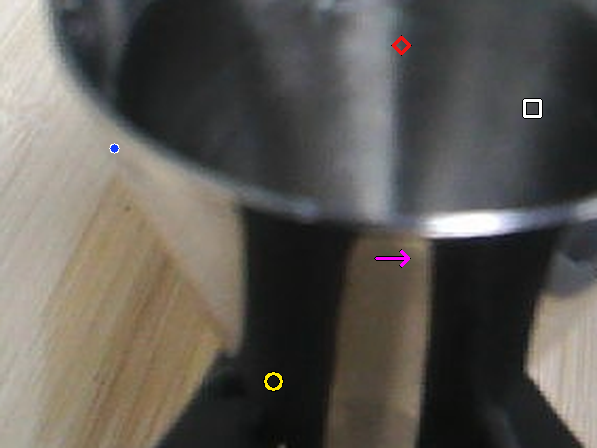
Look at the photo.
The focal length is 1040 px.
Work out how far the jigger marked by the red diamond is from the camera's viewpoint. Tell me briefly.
11.8 cm, roughly.
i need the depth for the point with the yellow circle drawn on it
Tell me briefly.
Estimated at 8.7 cm.
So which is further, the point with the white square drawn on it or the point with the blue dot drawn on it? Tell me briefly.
The point with the white square drawn on it is further.
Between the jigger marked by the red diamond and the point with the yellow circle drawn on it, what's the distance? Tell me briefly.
About 4.7 cm apart.
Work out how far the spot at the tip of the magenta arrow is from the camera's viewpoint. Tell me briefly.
Its depth is about 6.7 cm.
